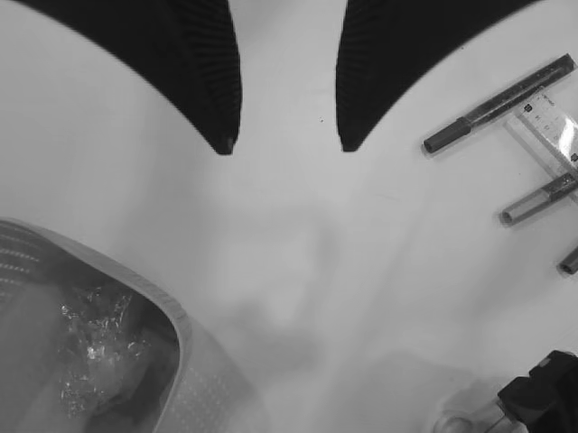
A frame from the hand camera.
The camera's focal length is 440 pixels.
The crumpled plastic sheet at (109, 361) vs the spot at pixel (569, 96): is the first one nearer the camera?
yes
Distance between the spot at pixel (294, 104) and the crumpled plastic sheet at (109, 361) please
Roughly 223 millimeters.
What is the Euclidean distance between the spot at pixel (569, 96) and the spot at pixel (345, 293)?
They're about 232 millimeters apart.
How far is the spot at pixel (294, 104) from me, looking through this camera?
338 millimeters.
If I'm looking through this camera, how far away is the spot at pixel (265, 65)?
Around 338 millimeters.
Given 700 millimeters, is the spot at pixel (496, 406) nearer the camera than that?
yes
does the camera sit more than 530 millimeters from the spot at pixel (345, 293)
no
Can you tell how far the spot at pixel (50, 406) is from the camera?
Roughly 318 millimeters from the viewpoint.
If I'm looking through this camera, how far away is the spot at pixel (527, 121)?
Its depth is about 340 millimeters.
